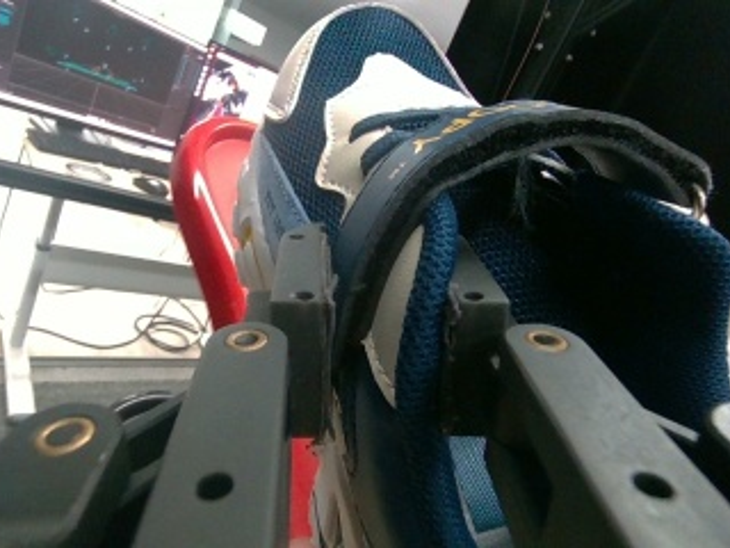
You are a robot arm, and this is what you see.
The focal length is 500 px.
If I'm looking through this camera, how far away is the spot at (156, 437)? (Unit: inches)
About 2.7 inches.

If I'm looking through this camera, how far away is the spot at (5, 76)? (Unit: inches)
About 47.6 inches.

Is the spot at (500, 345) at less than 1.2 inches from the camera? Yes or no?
No.

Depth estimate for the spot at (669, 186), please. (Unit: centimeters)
About 10.8 centimeters.

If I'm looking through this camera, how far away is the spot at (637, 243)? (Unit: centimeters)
About 11.2 centimeters.

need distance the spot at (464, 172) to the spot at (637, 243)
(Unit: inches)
About 1.9 inches.

